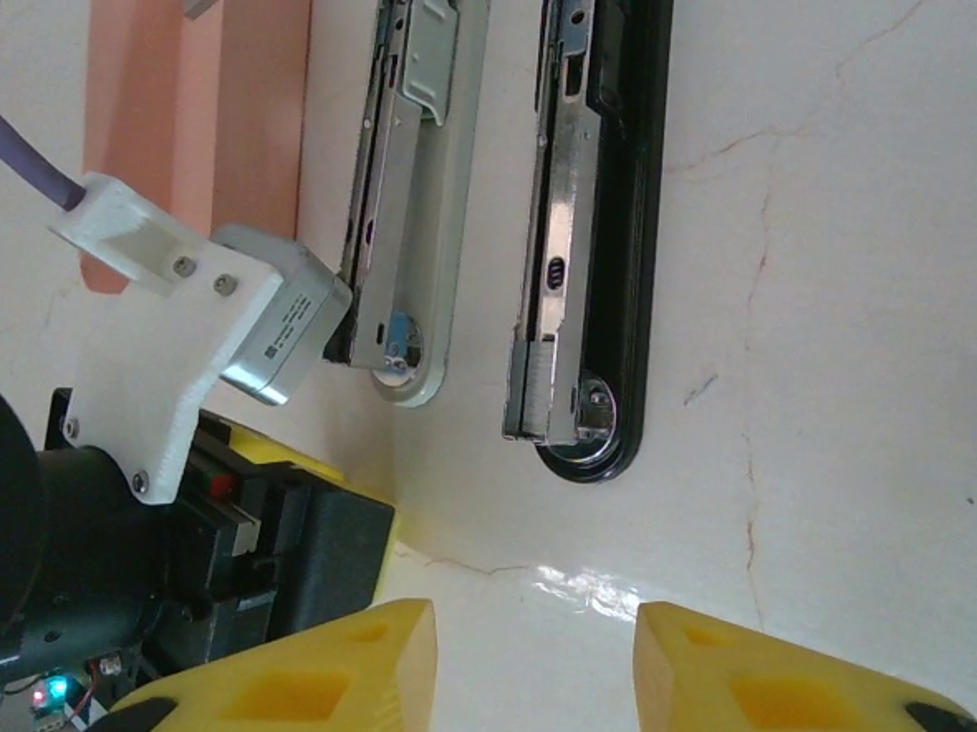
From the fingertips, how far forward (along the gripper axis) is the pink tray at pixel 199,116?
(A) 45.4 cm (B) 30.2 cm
(B) 30.2 cm
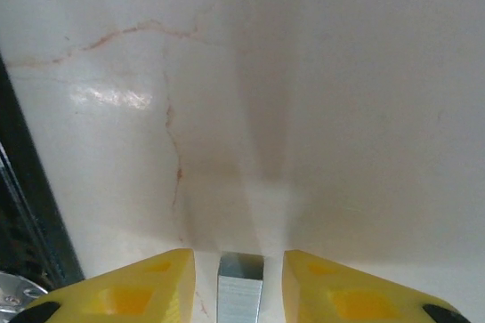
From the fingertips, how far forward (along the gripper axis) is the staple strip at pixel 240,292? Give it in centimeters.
0.5 cm
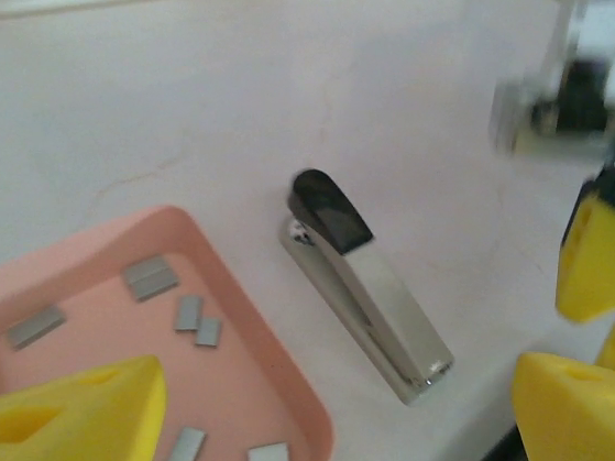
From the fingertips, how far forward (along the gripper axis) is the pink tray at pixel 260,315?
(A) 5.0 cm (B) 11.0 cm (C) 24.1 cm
(B) 11.0 cm
